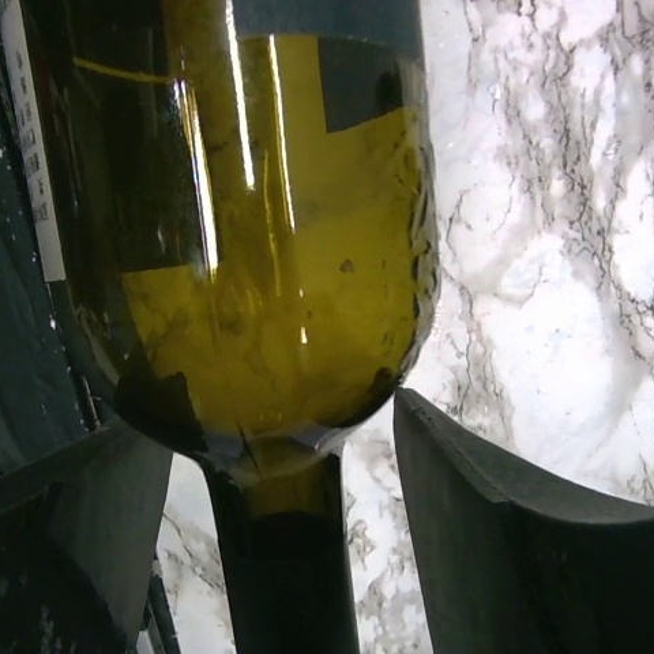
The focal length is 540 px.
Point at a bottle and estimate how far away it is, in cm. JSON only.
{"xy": [228, 166], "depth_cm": 6.9}
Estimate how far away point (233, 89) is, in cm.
6.7
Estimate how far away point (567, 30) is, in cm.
25.4
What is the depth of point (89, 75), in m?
0.070
